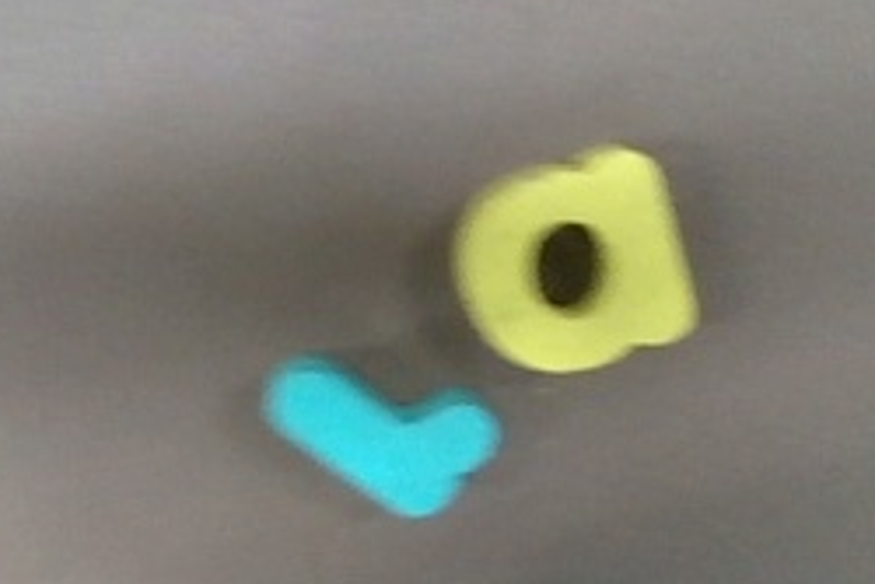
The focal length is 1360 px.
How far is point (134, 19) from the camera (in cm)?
15.9
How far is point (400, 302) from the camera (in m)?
0.168
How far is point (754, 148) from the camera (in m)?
0.164
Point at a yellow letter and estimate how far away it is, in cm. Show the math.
Position in the image: (642, 302)
Edges: (464, 298), (678, 234)
Size in pixels = sqrt((678 - 464)^2 + (298 - 234)^2) = 223 px
Actual size ≈ 2.6 cm
Distance from the camera = focal length * actual size / size in pixels = 1360 * 2.6 / 223 = 15.9 cm
